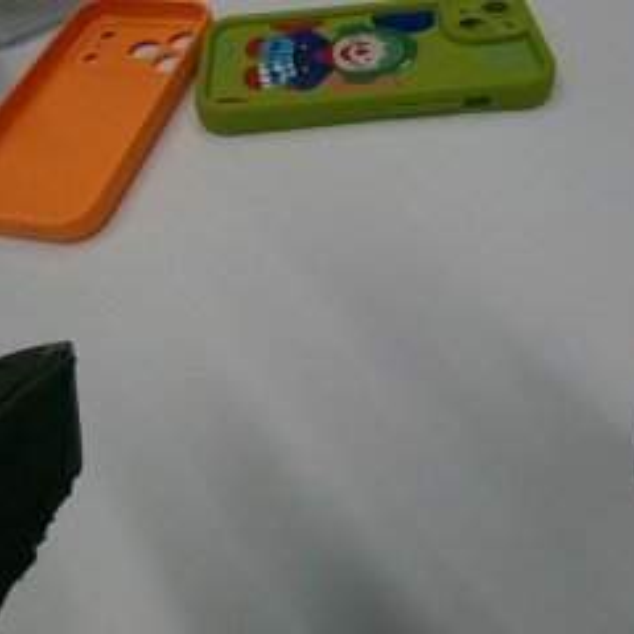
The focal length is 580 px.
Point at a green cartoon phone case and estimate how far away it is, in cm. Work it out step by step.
Location: (365, 62)
Opposite edges: (199, 77), (544, 47)
Size in pixels = √((544 − 199)² + (77 − 47)²) = 346 px
True size ≈ 14.8 cm
Depth = focal length × true size ÷ size in pixels = 580 × 14.8 ÷ 346 = 24.8 cm
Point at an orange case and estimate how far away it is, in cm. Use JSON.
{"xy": [35, 180], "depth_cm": 24.0}
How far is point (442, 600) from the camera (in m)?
0.138
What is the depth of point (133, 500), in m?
0.160
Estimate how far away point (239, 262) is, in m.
0.206
